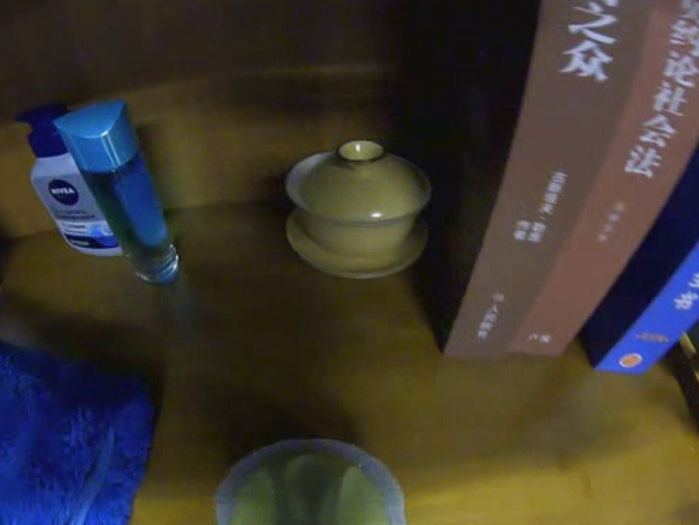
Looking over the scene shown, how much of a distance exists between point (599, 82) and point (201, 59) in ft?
0.747

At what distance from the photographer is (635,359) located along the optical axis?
0.226 m

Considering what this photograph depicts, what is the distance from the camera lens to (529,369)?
24.2 centimetres

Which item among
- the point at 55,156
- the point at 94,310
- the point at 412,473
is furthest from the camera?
the point at 94,310

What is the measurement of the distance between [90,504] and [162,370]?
0.097 meters

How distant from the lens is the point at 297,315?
0.267 metres

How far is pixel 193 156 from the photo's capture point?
311 mm

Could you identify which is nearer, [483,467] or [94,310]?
[483,467]

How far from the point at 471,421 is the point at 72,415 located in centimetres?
19.0

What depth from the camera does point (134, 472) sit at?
0.179 meters

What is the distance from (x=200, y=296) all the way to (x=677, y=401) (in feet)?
1.032

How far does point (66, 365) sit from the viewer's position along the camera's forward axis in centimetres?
17.9

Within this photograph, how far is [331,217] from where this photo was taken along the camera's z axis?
0.250 metres

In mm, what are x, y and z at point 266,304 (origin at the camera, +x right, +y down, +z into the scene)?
(-50, 28, 273)

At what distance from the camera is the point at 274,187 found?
1.118 ft

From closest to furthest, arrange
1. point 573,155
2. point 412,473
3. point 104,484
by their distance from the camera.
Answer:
1. point 573,155
2. point 104,484
3. point 412,473

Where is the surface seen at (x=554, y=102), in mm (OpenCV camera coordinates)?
(62, -60, 125)

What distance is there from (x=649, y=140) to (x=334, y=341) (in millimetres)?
196

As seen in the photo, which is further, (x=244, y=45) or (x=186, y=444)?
(x=244, y=45)

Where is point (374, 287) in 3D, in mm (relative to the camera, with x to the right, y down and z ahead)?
(16, 18, 286)

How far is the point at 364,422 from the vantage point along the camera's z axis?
21.4cm

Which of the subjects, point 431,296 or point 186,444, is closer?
point 186,444

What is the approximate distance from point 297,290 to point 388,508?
0.562 feet
